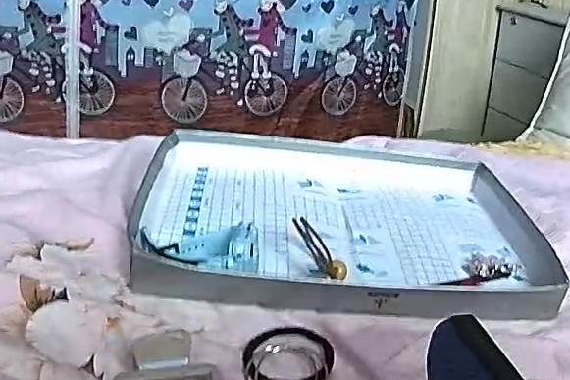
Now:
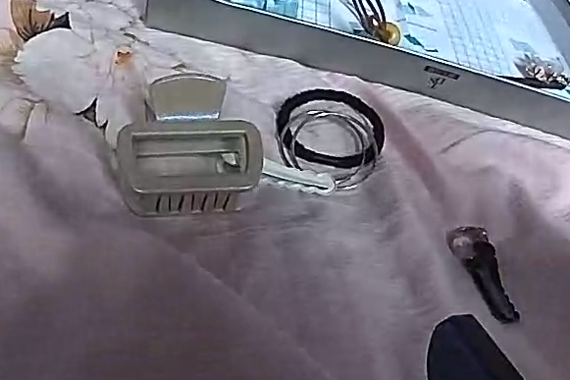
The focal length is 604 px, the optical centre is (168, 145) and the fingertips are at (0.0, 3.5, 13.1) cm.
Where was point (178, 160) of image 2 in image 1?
out of view
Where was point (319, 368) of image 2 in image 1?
out of view
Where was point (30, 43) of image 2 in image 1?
[37, 315]
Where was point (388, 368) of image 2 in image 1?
out of view
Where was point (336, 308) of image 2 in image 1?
out of view
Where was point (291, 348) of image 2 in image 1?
out of view
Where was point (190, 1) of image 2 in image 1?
[165, 269]
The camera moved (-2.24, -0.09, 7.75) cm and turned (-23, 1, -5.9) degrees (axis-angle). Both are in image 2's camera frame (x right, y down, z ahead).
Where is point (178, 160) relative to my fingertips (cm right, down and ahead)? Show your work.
Match in image 1: out of view, so can't triangulate
Estimated depth ≈ 25.8 cm
Right of the camera = (x - centre x) * depth / focal length = (178 - 168) * 25.8 / 604 = 0.4 cm
Down from the camera = (y - centre y) * depth / focal length = (160 - 145) * 25.8 / 604 = 0.6 cm
Offset = (right, down, depth) - fingertips = (0.4, 0.6, 25.8) - (0.0, 3.5, 13.1) = (0.4, -2.9, 12.7) cm
Between the fingers? no
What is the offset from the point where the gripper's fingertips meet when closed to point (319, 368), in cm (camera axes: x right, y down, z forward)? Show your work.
Match in image 1: out of view, so can't triangulate
Estimated depth ≈ 17.7 cm
Right of the camera ≈ 4.7 cm
Down from the camera ≈ 7.0 cm
Offset = (right, down, depth) - fingertips = (4.7, 7.0, 17.7) - (0.0, 3.5, 13.1) = (4.7, 3.5, 4.6) cm
Between the fingers? no
